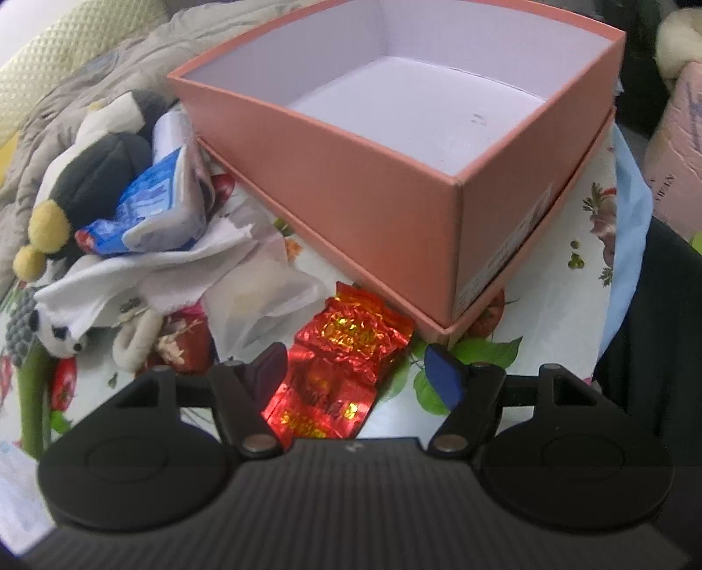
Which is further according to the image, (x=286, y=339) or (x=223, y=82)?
(x=223, y=82)

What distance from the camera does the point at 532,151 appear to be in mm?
101

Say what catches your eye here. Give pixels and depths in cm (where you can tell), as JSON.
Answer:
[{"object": "red foil packet", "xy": [346, 355], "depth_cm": 16.6}, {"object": "empty pink box", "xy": [395, 175], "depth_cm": 9.3}, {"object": "small panda toy", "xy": [61, 335]}]

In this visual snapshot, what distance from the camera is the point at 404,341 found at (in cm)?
16.8

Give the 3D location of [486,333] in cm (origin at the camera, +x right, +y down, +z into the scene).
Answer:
(7.5, 3.6, 17.5)

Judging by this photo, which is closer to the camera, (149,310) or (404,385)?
(404,385)

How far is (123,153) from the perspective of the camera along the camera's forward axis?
28.3 centimetres

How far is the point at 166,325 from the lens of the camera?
8.37 inches

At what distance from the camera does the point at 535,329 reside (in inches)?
6.65

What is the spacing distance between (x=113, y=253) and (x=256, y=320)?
0.132m

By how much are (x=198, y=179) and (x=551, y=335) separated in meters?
0.281

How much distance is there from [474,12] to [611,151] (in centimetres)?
21.5

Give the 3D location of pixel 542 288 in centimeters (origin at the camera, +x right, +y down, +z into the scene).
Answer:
(11.8, 1.1, 18.2)

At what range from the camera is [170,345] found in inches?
7.08

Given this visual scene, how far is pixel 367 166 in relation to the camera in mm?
101

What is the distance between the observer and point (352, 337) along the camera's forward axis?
171 millimetres

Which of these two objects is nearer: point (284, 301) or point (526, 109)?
point (284, 301)

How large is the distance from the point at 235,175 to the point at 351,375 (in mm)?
208
